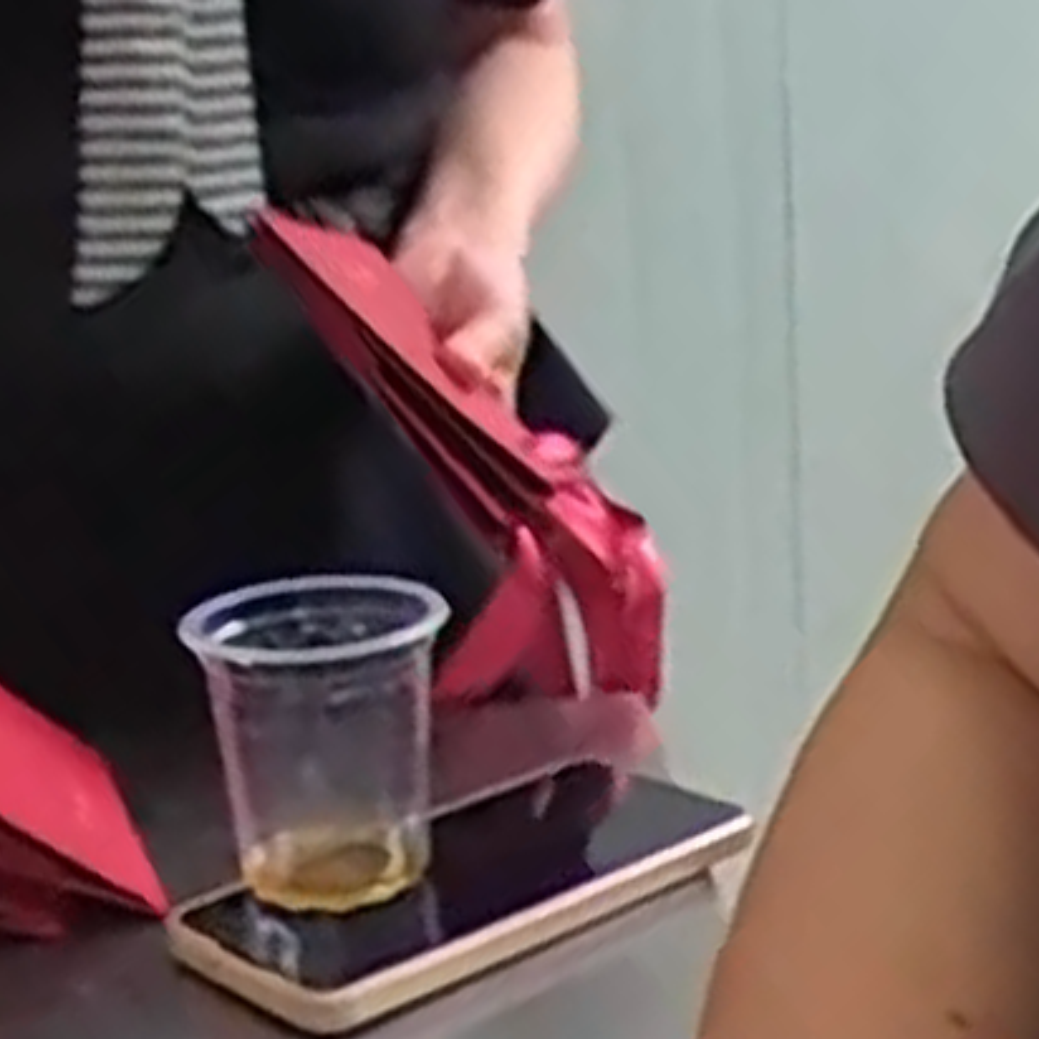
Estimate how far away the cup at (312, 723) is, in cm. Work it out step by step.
Opposite edges: (312, 576), (312, 912)
Real span ≈ 9.5 cm
Span in the image = 912 - 576 = 336 px
Focal length ≈ 2000 px
Depth = focal length · real span / span in the image = 2000 · 9.5 / 336 = 56.5 cm
